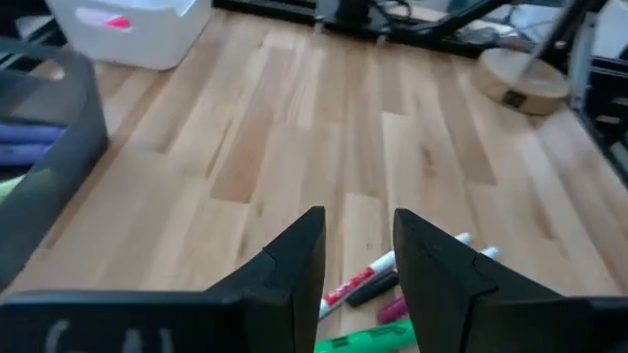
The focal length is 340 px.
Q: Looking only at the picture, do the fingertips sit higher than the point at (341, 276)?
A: yes
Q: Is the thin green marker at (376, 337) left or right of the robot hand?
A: right
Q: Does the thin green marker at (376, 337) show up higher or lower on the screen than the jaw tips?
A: lower
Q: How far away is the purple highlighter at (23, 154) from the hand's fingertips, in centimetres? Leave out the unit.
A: 32.3
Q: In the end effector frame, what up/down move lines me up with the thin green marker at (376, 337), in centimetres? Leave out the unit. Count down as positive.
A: +13.9
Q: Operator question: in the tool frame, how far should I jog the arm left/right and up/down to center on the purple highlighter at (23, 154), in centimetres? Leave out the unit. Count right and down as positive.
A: -27.2, +3.2
